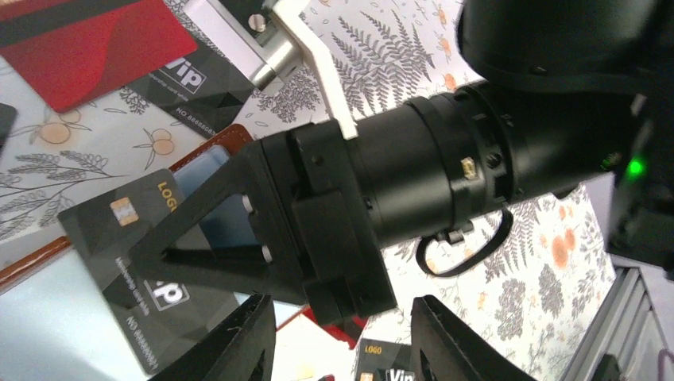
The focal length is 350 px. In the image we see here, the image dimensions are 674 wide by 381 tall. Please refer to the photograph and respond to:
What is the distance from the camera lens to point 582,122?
0.392 feet

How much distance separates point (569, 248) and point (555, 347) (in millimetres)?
136

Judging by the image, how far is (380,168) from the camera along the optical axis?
0.400 ft

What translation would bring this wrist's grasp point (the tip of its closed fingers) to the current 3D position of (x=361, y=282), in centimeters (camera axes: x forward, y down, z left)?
(1.0, -0.6, -0.5)

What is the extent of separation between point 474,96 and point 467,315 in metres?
0.249

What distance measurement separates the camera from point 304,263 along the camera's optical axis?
12.7 centimetres

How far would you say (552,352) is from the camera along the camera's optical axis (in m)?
0.389

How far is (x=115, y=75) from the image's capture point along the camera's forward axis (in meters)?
0.183

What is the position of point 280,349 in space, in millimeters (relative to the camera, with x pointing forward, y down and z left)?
(209, 98, 36)

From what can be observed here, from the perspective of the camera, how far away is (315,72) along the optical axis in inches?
4.82

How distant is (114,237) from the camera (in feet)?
0.486

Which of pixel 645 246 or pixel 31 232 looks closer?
pixel 645 246

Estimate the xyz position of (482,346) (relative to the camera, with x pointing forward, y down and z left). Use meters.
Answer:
(0.062, 0.029, -0.026)

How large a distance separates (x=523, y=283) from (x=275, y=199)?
0.356 meters

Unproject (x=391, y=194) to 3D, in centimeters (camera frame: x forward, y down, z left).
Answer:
(12.2, 0.2, -1.9)

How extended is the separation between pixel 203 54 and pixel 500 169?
0.186 metres

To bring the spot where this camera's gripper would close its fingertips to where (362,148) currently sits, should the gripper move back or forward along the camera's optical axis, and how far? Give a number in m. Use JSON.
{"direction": "forward", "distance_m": 0.030}

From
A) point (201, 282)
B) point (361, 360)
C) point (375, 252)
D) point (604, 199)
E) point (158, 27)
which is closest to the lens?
point (375, 252)

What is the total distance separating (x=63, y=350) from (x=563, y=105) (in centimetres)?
22.9

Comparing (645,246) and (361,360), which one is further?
(361,360)

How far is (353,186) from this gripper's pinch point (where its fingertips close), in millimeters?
35

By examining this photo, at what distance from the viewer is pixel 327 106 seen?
0.125 meters

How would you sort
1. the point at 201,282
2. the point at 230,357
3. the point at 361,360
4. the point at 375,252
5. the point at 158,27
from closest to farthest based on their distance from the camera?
the point at 230,357, the point at 375,252, the point at 201,282, the point at 158,27, the point at 361,360

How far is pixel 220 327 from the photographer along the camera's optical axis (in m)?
0.074

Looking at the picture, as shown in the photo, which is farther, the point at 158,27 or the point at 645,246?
the point at 158,27

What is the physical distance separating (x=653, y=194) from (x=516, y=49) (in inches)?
2.40

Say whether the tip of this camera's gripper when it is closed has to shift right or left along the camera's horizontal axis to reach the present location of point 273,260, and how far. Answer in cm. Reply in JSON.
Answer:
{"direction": "left", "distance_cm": 2.6}
